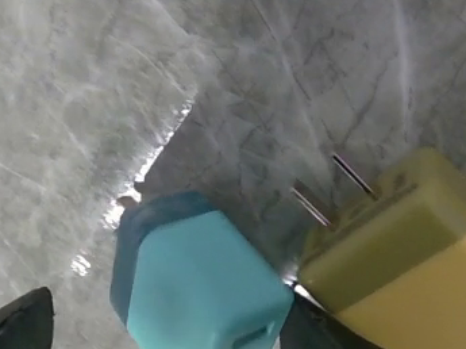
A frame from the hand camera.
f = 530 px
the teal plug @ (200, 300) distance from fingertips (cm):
3.4
